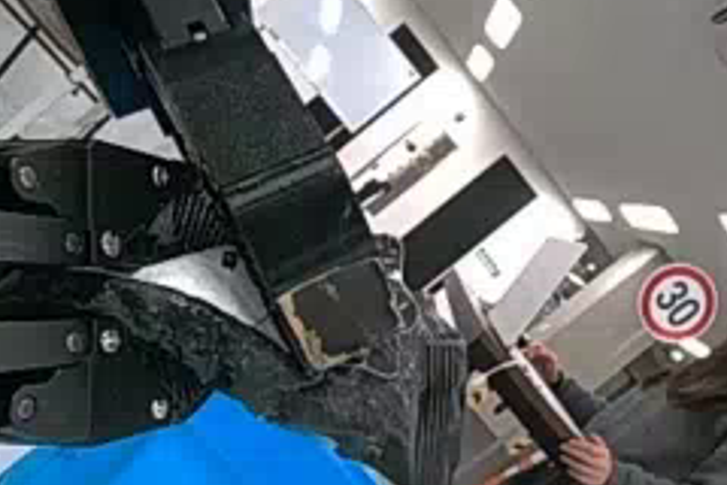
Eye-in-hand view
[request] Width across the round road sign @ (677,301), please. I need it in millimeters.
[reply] About 420mm
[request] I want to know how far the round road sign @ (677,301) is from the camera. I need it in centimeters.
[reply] About 382.8cm
